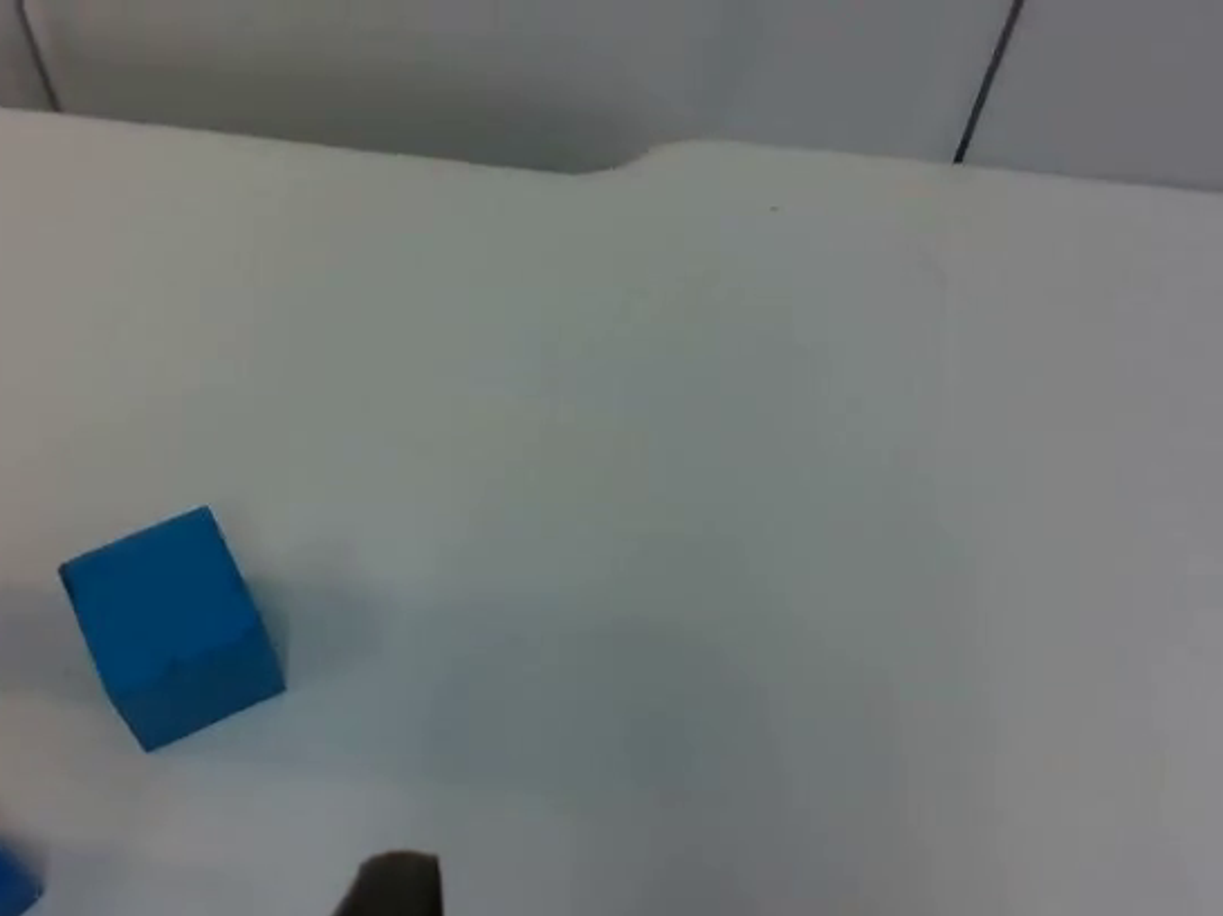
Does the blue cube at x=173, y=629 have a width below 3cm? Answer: no
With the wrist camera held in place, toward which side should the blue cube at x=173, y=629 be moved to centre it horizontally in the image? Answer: right
